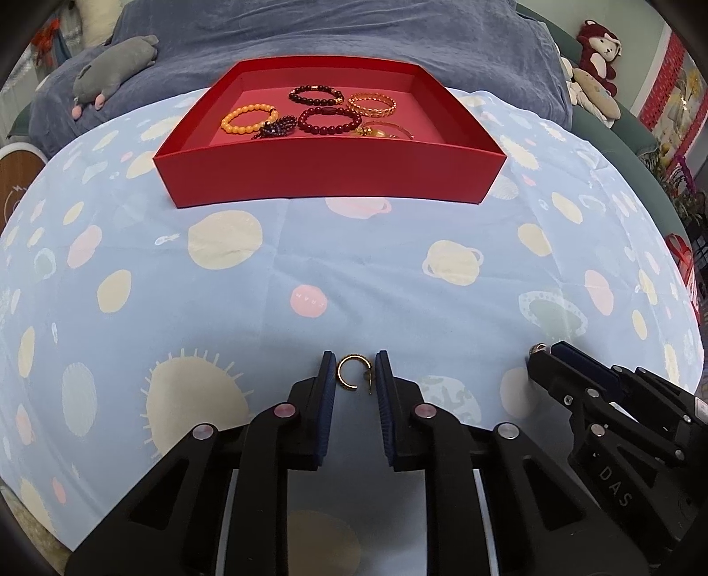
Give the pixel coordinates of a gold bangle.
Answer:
(371, 103)

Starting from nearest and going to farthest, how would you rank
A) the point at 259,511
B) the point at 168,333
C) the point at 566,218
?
the point at 259,511
the point at 168,333
the point at 566,218

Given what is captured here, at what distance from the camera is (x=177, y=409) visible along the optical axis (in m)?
0.105

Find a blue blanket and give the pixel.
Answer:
(309,31)

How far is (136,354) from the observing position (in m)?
0.114

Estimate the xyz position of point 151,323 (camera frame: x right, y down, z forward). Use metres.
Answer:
(-0.117, 0.020, 0.124)

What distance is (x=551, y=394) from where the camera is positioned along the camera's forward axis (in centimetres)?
10.7

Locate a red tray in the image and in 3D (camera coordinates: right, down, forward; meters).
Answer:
[332,177], at (-0.014, -0.072, 0.166)

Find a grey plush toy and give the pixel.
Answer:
[115,66]

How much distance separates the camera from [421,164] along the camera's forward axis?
16.0 cm

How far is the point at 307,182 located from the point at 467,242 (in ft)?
0.376

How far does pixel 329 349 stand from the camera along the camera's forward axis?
130mm

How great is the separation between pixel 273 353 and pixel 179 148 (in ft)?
0.551

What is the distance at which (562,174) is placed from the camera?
26.0 cm

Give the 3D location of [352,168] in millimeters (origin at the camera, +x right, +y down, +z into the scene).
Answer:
(-1, -76, 161)

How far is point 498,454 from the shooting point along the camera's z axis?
0.057 m

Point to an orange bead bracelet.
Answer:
[248,118]

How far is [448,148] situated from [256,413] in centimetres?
18.3

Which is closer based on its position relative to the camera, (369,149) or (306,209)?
(369,149)

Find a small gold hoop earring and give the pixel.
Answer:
(339, 376)

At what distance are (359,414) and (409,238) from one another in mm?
109

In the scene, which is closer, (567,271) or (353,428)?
(353,428)

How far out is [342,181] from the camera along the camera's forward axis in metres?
0.170
